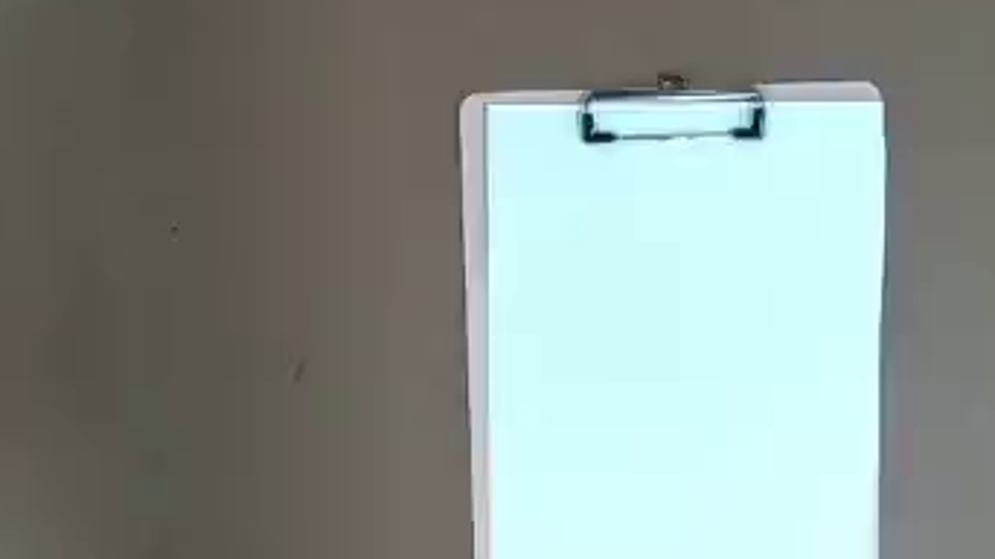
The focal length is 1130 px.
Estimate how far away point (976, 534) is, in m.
0.615
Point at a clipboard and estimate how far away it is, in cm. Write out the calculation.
Position in the image: (676, 243)
Endpoints: (468, 374), (881, 362)
Size in pixels = √((881 - 468)² + (374 - 362)²) = 413 px
Real size ≈ 22.3 cm
Distance from the camera = focal length · real size / size in pixels = 1130 · 22.3 / 413 = 61.0 cm
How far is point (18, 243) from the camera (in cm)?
59.8
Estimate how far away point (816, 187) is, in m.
0.596
